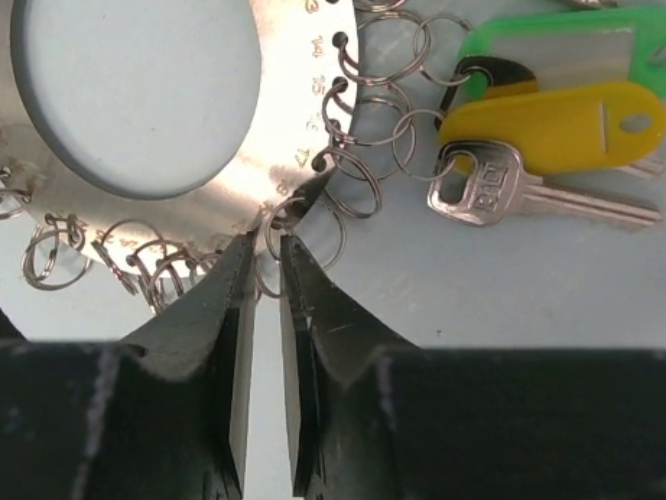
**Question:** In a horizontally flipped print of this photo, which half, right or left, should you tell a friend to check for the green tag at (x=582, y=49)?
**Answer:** left

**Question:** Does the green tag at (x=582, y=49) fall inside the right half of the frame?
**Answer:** yes

